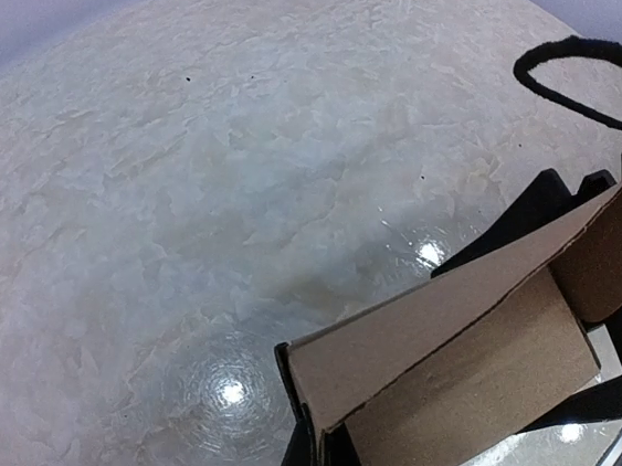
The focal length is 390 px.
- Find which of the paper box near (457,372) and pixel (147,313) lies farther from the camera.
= pixel (147,313)
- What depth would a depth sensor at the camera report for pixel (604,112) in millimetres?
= 343
